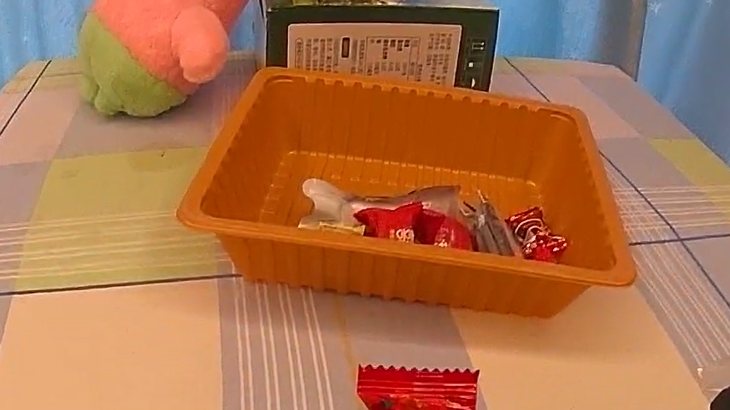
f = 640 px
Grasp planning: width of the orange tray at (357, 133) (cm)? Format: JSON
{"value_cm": 27.3}

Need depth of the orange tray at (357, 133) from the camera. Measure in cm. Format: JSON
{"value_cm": 51.7}

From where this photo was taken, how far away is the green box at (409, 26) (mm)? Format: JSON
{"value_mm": 517}

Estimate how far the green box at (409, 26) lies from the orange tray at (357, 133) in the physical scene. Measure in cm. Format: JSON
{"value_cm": 10.5}

